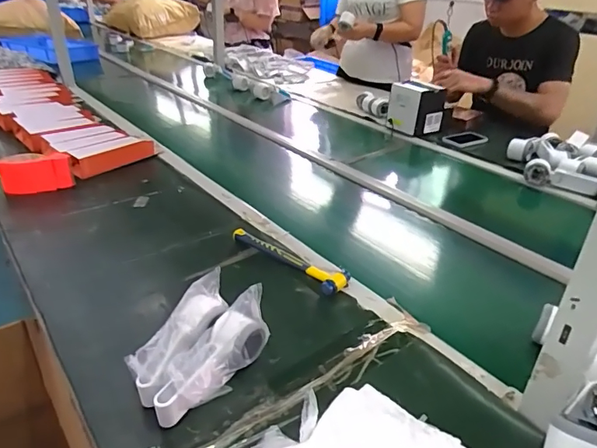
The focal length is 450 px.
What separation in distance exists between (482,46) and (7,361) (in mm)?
1786

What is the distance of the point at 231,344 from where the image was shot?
0.56 m

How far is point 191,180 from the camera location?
109.5 centimetres

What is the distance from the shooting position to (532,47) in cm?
159.8

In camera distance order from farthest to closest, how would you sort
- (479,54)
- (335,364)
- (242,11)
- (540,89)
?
(242,11) → (479,54) → (540,89) → (335,364)

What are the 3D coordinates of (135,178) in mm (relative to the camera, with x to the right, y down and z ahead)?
(-400, -112, 1118)

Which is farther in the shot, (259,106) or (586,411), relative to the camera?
(259,106)

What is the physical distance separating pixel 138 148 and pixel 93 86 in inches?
50.44

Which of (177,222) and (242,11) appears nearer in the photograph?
(177,222)

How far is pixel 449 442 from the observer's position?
457 mm

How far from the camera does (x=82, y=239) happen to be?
0.83 m

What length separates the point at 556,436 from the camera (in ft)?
1.43

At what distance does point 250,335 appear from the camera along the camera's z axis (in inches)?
22.96

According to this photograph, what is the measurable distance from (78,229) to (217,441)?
0.54m

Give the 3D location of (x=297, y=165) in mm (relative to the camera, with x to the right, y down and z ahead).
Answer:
(-6, -296, 2294)

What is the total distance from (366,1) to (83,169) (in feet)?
4.40

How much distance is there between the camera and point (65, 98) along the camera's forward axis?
1557mm

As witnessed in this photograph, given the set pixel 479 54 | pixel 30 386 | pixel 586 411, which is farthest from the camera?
pixel 479 54

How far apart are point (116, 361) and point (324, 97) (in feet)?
4.79

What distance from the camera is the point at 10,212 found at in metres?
0.94

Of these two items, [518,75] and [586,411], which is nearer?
[586,411]

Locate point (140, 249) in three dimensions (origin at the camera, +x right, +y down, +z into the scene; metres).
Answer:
(-0.286, 0.046, 0.823)

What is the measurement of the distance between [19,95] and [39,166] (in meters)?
0.74
